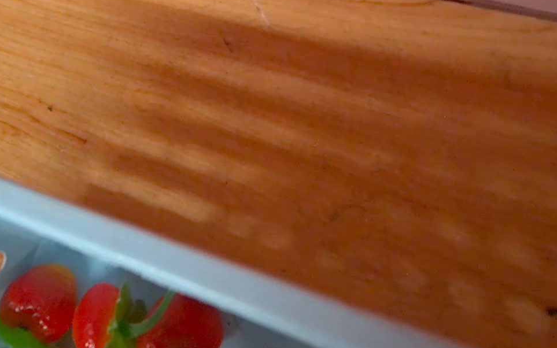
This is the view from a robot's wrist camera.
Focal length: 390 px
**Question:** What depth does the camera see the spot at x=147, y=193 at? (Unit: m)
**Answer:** 0.146 meters

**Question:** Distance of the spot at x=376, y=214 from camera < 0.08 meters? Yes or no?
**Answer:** No

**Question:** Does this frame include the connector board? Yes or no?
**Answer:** No

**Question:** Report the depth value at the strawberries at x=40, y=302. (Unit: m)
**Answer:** 0.114 meters

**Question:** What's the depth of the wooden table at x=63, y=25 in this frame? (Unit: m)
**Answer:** 0.168 meters

